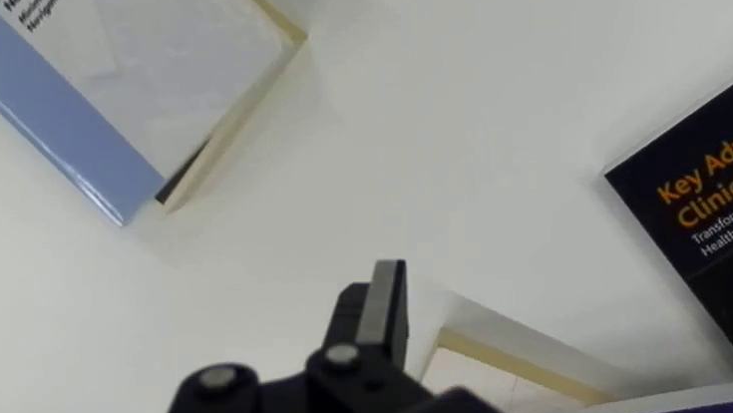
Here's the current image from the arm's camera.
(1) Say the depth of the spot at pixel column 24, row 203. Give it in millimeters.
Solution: 451 millimeters.
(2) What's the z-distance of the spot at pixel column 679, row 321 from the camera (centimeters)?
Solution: 36.6 centimeters.
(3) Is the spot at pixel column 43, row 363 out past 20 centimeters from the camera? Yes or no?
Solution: Yes.
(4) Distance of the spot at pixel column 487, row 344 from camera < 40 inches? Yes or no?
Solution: Yes.
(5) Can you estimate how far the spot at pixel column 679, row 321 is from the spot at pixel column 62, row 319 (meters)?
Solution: 0.382 meters.
